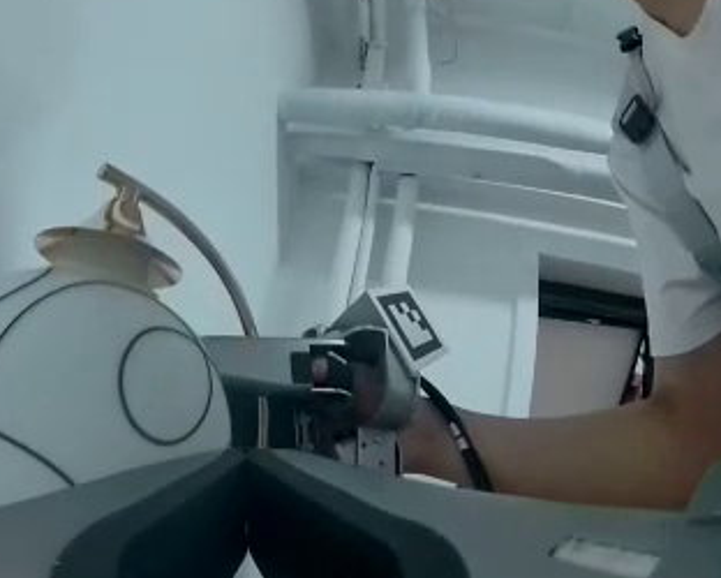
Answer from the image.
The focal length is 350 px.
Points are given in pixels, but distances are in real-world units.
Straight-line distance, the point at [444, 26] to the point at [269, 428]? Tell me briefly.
Best guess: 2349 mm.

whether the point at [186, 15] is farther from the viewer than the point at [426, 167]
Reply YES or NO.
NO

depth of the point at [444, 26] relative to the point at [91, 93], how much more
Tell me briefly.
It's 1480 mm deeper.

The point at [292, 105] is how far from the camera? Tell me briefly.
It's about 1199 mm away.

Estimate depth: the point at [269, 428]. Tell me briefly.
Somewhere near 234 mm.

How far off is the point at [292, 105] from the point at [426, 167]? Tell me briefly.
My estimate is 582 mm.

